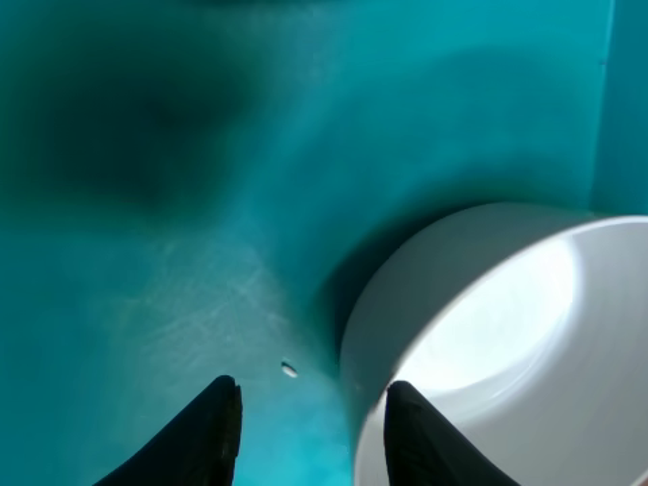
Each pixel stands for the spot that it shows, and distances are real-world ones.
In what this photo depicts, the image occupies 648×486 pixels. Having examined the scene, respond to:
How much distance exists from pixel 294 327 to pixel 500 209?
0.07 meters

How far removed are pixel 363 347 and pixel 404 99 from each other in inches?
2.74

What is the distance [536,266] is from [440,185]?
2.01 inches

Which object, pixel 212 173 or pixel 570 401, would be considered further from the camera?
pixel 570 401

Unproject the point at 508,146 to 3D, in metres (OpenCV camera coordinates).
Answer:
(0.057, -0.030, 0.137)

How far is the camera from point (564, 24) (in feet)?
0.41

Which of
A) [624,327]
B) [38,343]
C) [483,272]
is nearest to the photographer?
[483,272]

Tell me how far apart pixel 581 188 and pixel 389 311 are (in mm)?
86

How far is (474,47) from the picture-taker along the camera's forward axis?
122mm

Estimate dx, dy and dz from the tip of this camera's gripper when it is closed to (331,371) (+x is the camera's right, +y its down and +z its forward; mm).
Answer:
(6, 11, 58)

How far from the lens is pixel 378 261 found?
5.53 inches

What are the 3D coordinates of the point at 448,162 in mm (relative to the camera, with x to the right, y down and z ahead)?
(38, -24, 133)

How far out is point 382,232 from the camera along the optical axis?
0.449 ft

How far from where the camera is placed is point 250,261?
0.13m

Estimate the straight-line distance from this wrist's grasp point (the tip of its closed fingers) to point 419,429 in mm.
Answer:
31

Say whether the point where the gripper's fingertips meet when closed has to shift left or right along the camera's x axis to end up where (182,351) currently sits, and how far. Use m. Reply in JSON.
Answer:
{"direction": "left", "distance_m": 0.041}

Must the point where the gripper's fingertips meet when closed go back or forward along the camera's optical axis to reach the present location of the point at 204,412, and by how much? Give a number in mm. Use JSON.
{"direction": "back", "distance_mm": 20}

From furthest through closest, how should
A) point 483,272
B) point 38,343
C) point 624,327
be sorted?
point 624,327, point 38,343, point 483,272

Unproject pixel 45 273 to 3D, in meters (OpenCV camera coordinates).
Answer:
(-0.075, 0.008, 0.115)

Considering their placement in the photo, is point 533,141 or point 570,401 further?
point 570,401

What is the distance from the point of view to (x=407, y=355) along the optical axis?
0.10m

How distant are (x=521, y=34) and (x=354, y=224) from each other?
7.1cm

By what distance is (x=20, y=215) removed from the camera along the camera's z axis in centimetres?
10.8

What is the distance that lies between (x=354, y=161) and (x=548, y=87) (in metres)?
0.06

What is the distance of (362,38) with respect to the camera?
4.45 inches

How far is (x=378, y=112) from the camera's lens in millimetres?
122

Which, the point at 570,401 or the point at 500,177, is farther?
the point at 570,401
